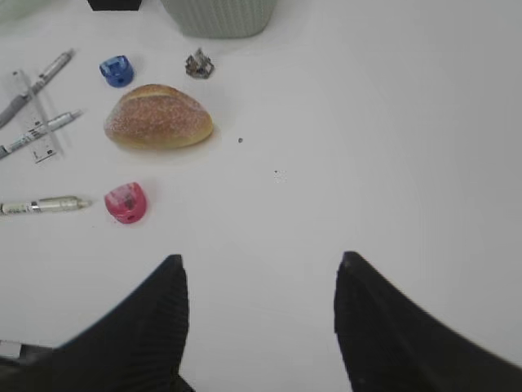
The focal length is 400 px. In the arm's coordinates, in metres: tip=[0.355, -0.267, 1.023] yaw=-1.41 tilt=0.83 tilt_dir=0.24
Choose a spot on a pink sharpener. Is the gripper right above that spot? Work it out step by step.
Pink sharpener: at (126, 203)
Where the gripper would land: (281, 321)
Error right in the image ≈ -0.153 m
Error up in the image ≈ 0.116 m
Image right, in the arm's axes = (cos(yaw), sin(yaw)) = (cos(-1.41), sin(-1.41)) = (0.160, -0.987)
Image up, in the arm's axes = (-sin(yaw), cos(yaw)) = (0.987, 0.160)
Move = error right × image right + error up × image up = -0.153 × (0.160, -0.987) + 0.116 × (0.987, 0.160) = (0.090, 0.170) m
Target = tip + move = (0.355, -0.267) + (0.090, 0.170) = (0.445, -0.097) m
Distance to move = √(0.090² + 0.170²) = 0.192 m
Lined up (within 0.02 m)? 0.192 ≥ 0.02, so no
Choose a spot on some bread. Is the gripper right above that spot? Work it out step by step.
Bread: at (155, 118)
Where the gripper would land: (281, 321)
Error right in the image ≈ -0.119 m
Error up in the image ≈ 0.193 m
Image right, in the arm's axes = (cos(yaw), sin(yaw)) = (cos(-1.41), sin(-1.41)) = (0.160, -0.987)
Image up, in the arm's axes = (-sin(yaw), cos(yaw)) = (0.987, 0.160)
Move = error right × image right + error up × image up = -0.119 × (0.160, -0.987) + 0.193 × (0.987, 0.160) = (0.171, 0.148) m
Target = tip + move = (0.355, -0.267) + (0.171, 0.148) = (0.526, -0.119) m
Distance to move = √(0.171² + 0.148²) = 0.226 m
Lined up (within 0.02 m)? 0.226 ≥ 0.02, so no
